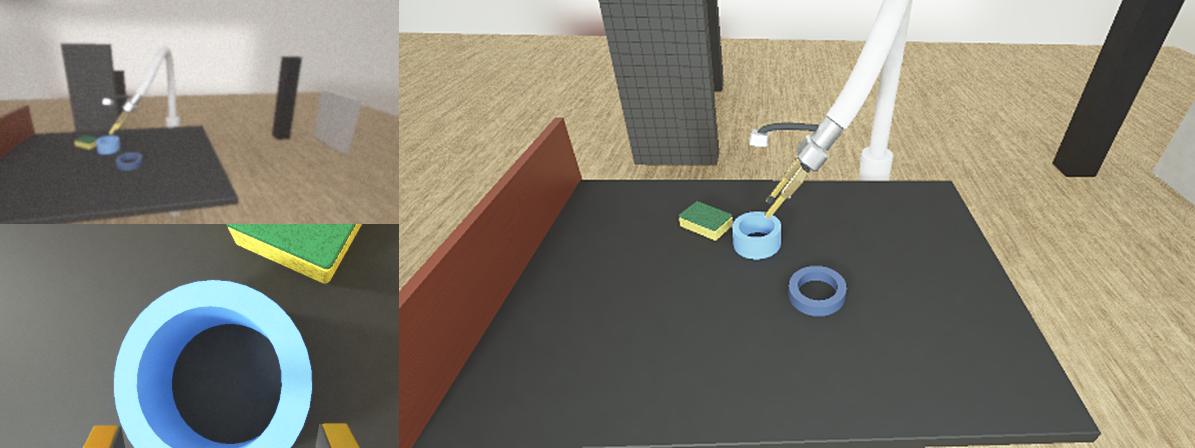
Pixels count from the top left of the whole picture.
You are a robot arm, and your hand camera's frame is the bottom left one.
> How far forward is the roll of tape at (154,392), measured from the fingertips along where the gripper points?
6.3 cm.
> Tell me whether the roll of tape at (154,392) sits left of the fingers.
Yes.
